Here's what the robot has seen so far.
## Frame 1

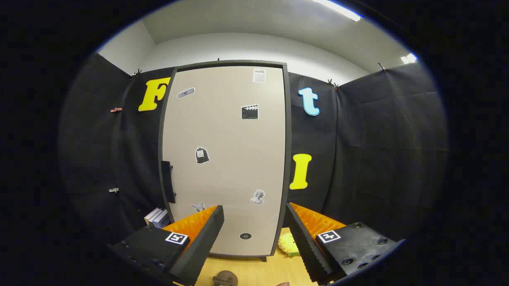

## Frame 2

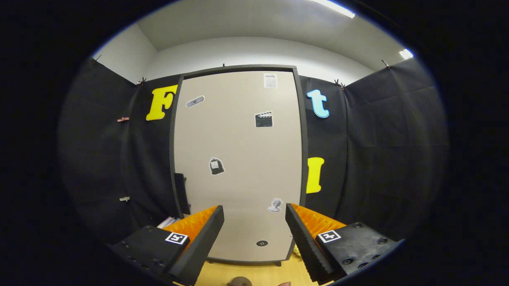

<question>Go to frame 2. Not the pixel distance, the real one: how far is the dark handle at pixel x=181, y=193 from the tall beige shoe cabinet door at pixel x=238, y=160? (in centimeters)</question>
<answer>Looks like 22.7 centimeters.</answer>
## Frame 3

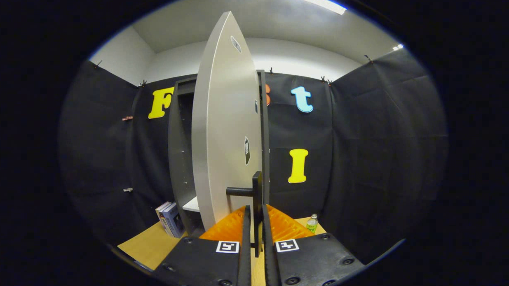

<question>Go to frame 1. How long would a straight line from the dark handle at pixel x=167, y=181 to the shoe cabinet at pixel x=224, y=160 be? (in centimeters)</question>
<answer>Around 20.6 centimeters.</answer>
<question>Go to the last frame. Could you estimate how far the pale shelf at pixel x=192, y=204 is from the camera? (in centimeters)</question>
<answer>Depth: 47.4 centimeters.</answer>
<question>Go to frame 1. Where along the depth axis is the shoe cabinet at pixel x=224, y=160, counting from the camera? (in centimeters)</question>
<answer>36.5 centimeters.</answer>
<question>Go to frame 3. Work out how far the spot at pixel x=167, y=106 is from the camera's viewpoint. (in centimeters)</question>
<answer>About 88.8 centimeters.</answer>
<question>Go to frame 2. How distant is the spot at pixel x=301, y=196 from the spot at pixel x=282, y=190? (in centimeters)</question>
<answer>The distance is about 6.6 centimeters.</answer>
